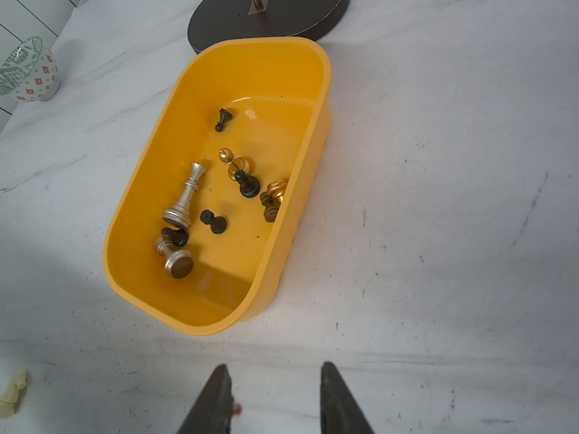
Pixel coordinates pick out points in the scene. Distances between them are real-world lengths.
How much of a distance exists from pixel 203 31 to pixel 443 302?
15.85 inches

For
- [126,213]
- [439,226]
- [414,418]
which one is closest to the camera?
[414,418]

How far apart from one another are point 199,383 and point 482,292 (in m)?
0.234

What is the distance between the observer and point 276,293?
251 millimetres

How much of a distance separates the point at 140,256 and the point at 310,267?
0.546ft

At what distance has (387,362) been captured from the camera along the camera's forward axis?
210 mm

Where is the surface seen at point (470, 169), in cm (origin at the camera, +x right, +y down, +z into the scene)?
(14.2, -3.5, 23.5)

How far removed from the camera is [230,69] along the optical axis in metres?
0.299

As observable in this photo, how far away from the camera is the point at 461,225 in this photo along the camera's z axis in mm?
224

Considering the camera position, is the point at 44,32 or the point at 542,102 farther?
the point at 44,32

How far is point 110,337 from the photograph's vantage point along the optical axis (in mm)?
292

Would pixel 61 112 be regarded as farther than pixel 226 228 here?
Yes

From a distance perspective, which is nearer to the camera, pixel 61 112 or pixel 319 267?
pixel 319 267

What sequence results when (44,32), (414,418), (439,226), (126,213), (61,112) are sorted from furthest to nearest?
1. (44,32)
2. (61,112)
3. (126,213)
4. (439,226)
5. (414,418)

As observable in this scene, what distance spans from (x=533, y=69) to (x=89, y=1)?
0.785m

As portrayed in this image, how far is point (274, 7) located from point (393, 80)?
17.6cm

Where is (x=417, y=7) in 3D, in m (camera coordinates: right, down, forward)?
(0.130, -0.200, 0.302)

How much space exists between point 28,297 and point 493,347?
0.501 m

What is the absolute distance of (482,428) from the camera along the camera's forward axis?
0.603 feet

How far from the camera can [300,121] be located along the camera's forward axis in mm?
298

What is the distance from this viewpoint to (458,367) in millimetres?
197

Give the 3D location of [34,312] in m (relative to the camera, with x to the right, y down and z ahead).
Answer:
(-0.323, 0.113, 0.340)

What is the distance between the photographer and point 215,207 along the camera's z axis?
0.299m
